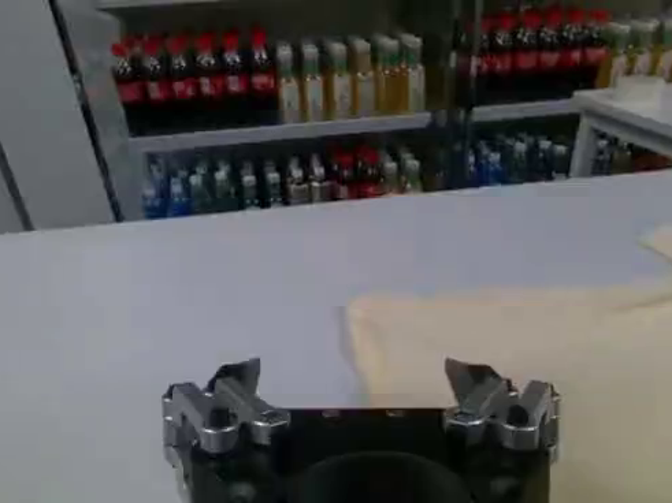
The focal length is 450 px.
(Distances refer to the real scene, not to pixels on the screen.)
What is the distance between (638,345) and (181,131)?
1.165 metres

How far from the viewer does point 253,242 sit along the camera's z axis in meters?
0.515

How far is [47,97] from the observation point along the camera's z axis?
170.9 cm

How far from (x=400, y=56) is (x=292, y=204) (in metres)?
0.523

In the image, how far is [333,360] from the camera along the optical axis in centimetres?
34.1

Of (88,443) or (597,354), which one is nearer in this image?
(88,443)

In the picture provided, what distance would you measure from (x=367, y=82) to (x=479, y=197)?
2.570 ft

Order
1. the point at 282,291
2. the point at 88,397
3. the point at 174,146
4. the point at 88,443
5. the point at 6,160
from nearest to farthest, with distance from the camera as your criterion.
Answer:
the point at 88,443
the point at 88,397
the point at 282,291
the point at 174,146
the point at 6,160

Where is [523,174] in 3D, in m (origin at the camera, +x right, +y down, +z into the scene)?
(0.591, -0.244, 1.438)

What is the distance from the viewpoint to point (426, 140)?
4.572 feet

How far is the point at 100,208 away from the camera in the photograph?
1922mm

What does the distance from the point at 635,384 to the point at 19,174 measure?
7.084 ft

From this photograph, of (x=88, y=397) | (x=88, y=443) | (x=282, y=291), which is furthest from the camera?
(x=282, y=291)

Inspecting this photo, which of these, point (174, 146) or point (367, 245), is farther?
point (174, 146)

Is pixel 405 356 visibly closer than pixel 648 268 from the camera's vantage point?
Yes

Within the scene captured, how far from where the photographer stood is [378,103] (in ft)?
4.291

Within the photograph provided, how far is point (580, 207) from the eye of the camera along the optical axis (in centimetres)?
56.4

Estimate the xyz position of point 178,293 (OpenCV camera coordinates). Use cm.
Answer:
(-15.2, 4.0, 43.0)

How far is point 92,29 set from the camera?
45.26 inches

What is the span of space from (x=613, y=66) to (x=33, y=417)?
1609 millimetres

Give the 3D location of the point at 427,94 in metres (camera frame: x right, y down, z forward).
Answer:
(0.264, -0.453, 1.316)

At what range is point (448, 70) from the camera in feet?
3.936
